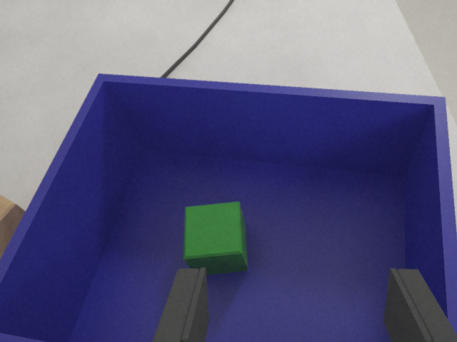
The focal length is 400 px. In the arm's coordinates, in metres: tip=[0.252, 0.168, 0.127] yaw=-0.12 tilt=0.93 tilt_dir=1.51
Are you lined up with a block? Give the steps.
Block: at (216, 238)
Spot straight below the gripper: (298, 336)
Gap right in the picture ≈ -0.041 m
Gap up in the picture ≈ 0.042 m
Picture right, in the arm's axes = (cos(yaw), sin(yaw)) = (cos(-0.12), sin(-0.12)) = (0.993, -0.120)
Picture up, in the arm's axes = (-sin(yaw), cos(yaw)) = (0.120, 0.993)
Move = gap right × picture right + gap up × picture up = -0.041 × (0.993, -0.120) + 0.042 × (0.120, 0.993) = (-0.036, 0.047) m
Target = tip + move = (0.252, 0.168) + (-0.036, 0.047) = (0.216, 0.215) m
Length of the move = √((-0.036)² + 0.047²) = 0.059 m
Lined up (within 0.02 m)? 0.059 ≥ 0.02, so no
